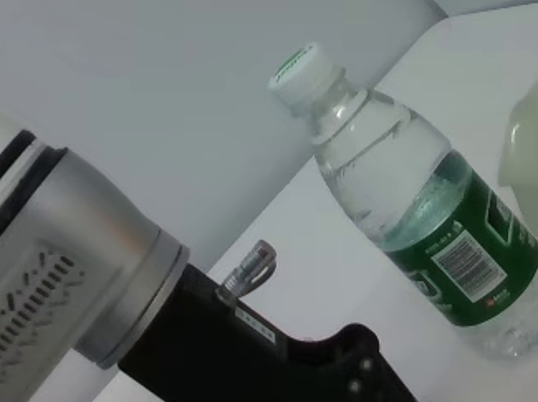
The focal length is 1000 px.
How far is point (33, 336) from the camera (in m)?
0.370
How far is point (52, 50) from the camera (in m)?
0.868
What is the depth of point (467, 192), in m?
0.463
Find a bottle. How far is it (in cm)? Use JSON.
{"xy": [391, 167], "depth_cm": 45.6}
